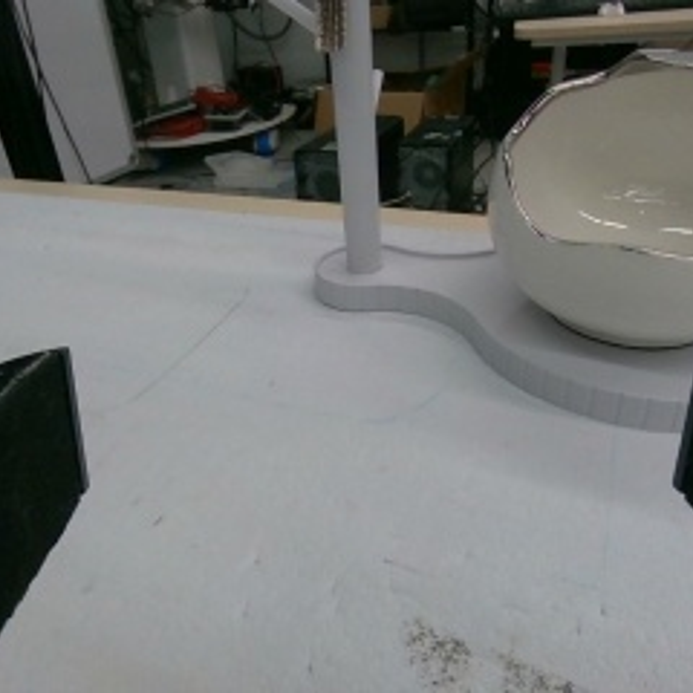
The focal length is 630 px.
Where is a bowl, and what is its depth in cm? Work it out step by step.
Location: (680, 203)
Edges: (675, 50), (675, 345)
Span in pixels = 345 - 50 = 295 px
Actual span ≈ 12.5 cm
Distance = focal length · actual span / span in pixels = 630 · 12.5 / 295 = 26.7 cm
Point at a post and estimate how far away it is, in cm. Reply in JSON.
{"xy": [356, 142], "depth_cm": 31.4}
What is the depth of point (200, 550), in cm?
21.7
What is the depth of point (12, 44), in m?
1.286
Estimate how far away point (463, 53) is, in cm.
267.5
